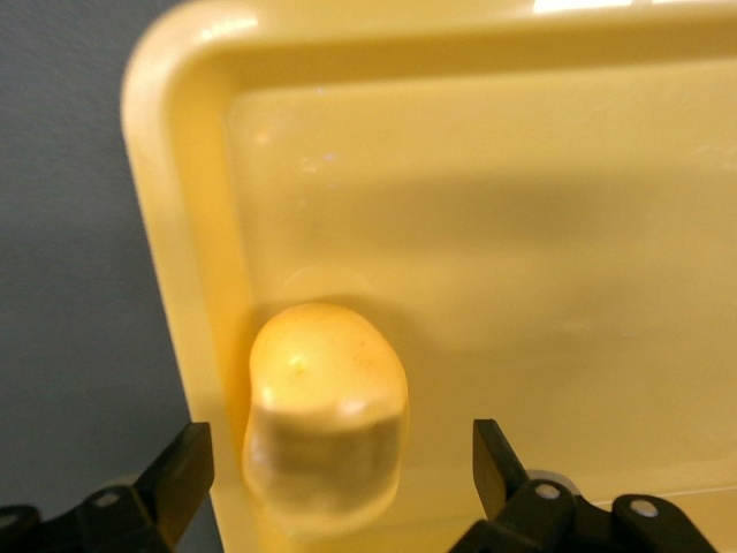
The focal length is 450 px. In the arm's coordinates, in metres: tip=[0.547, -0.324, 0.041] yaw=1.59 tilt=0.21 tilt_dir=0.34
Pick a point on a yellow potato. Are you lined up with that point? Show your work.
Yellow potato: pixel (328, 391)
Going straight down, the gripper lands at: (344, 450)
Offset right in the picture ≈ -0.004 m
Offset up in the picture ≈ 0.026 m
Picture right, in the arm's axes = (cos(yaw), sin(yaw)) = (cos(1.59), sin(1.59)) = (-0.019, 1.000)
Picture up, in the arm's axes = (-sin(yaw), cos(yaw)) = (-1.000, -0.019)
Move = offset right × picture right + offset up × picture up = -0.004 × (-0.019, 1.000) + 0.026 × (-1.000, -0.019) = (-0.026, -0.004) m
Target = tip + move = (0.547, -0.324) + (-0.026, -0.004) = (0.521, -0.328) m
Length of the move = √((-0.026)² + (-0.004)²) = 0.026 m
Lined up (within 0.02 m)? 0.026 ≥ 0.02, so no
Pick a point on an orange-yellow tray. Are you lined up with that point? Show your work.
Orange-yellow tray: pixel (173, 230)
Going straight down, the gripper lands at: (344, 450)
Offset right in the picture ≈ -0.056 m
Offset up in the picture ≈ 0.081 m
Picture right, in the arm's axes = (cos(yaw), sin(yaw)) = (cos(1.59), sin(1.59)) = (-0.019, 1.000)
Picture up, in the arm's axes = (-sin(yaw), cos(yaw)) = (-1.000, -0.019)
Move = offset right × picture right + offset up × picture up = -0.056 × (-0.019, 1.000) + 0.081 × (-1.000, -0.019) = (-0.080, -0.058) m
Target = tip + move = (0.547, -0.324) + (-0.080, -0.058) = (0.467, -0.382) m
Length of the move = √((-0.080)² + (-0.058)²) = 0.099 m
Lined up (within 0.02 m)? 0.099 ≥ 0.02, so no
